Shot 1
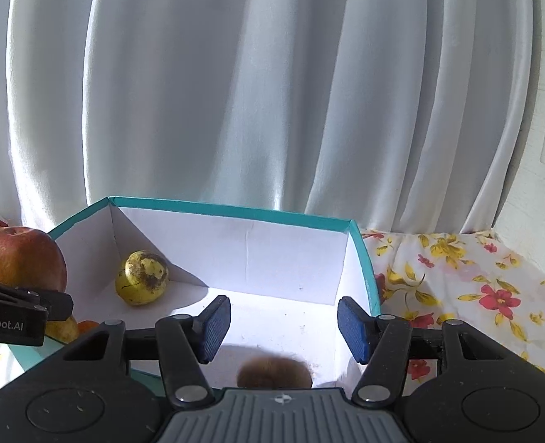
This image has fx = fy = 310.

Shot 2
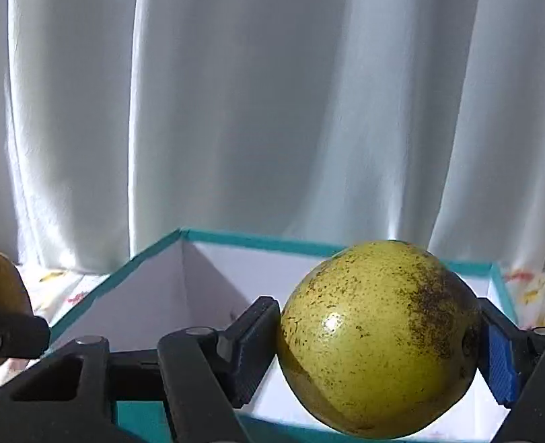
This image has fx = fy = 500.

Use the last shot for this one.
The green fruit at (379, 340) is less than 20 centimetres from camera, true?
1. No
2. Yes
2
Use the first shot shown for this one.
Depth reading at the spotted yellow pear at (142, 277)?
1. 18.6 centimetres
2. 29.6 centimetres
2
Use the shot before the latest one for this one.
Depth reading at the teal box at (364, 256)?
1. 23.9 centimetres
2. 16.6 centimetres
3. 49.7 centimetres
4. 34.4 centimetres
1
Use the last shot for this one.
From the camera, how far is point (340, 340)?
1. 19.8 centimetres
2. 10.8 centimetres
2
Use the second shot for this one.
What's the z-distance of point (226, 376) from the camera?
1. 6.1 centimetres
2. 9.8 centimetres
2
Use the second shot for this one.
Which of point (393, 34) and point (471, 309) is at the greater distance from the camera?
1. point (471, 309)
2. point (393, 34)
2
